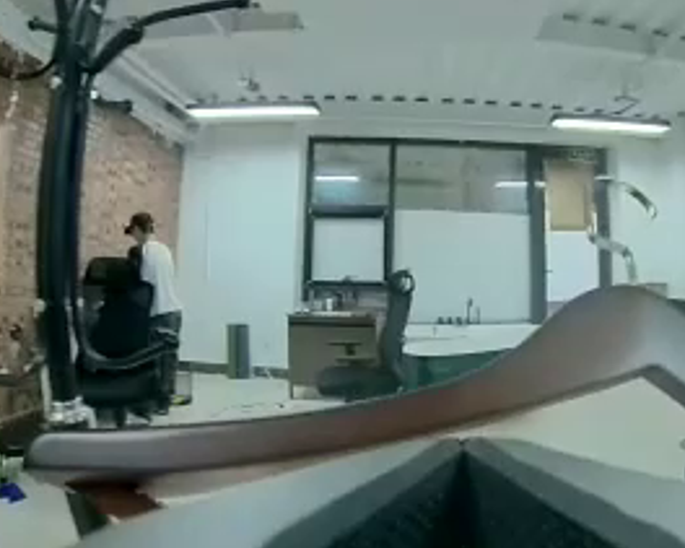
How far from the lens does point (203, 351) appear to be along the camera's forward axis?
6.352m

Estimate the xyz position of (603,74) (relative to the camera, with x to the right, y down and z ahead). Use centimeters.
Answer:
(310.3, -250.1, 377.5)

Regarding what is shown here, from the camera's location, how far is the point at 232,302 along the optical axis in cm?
633.3

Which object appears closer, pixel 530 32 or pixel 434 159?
pixel 530 32

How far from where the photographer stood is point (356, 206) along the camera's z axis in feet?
20.685

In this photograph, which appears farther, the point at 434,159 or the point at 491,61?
the point at 434,159

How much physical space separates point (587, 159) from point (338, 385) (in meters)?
5.491

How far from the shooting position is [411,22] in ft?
9.501

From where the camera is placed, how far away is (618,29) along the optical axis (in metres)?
2.868

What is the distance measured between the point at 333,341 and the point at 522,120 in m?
4.245

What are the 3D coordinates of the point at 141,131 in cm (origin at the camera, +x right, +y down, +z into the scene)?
(-291.4, -191.4, 542.8)

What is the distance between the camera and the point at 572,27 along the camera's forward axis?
2.961 metres

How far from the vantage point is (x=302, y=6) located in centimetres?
285.4

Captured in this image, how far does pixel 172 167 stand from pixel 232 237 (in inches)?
57.64

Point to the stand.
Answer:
(58, 151)

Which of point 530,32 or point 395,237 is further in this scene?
point 395,237

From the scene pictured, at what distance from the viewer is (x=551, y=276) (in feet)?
19.045

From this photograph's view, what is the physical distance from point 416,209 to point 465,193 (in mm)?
848
